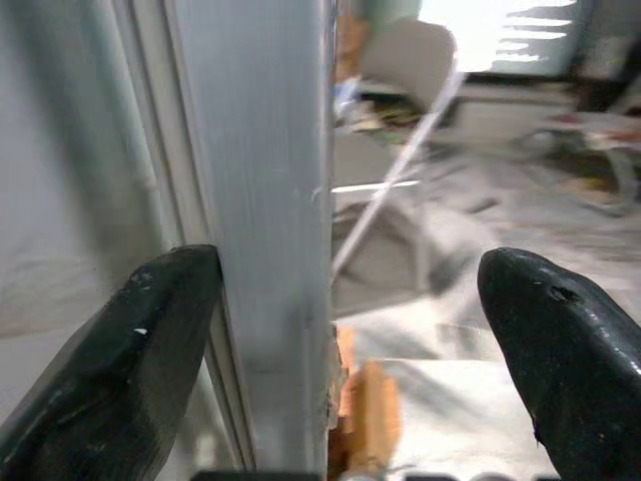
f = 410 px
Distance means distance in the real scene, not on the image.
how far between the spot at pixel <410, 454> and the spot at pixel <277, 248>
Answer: 88.9 cm
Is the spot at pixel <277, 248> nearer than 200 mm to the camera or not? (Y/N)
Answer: Y
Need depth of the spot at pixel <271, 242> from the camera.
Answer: 10.7 cm
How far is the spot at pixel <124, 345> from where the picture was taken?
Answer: 6.1 cm
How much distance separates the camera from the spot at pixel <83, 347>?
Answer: 6.1 cm
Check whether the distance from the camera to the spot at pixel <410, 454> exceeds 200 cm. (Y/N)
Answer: N
